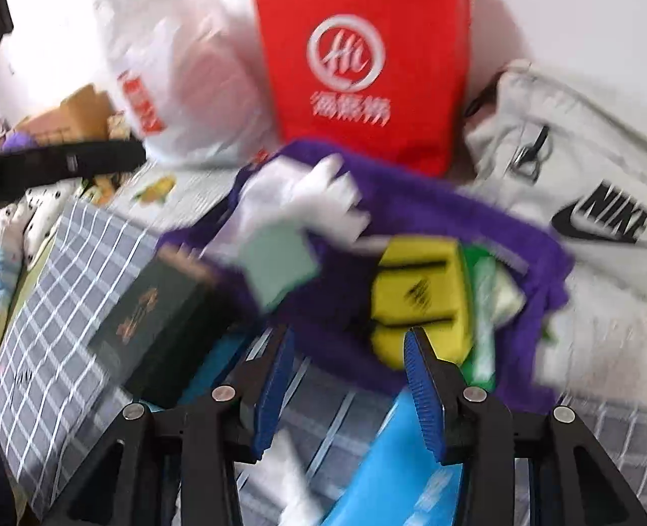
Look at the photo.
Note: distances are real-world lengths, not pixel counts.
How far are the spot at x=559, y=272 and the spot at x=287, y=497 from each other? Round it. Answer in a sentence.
Measured in 3D, the distance from the spot at x=559, y=272 to the spot at x=287, y=497 is 29 cm.
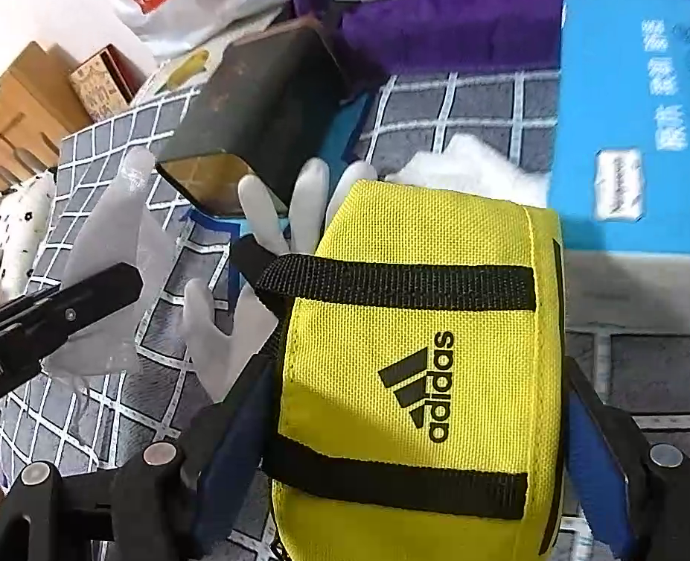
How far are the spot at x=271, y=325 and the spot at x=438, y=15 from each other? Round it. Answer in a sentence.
Measured in 3D, the distance from the spot at x=271, y=325 to the spot at x=438, y=15 is 26 cm.
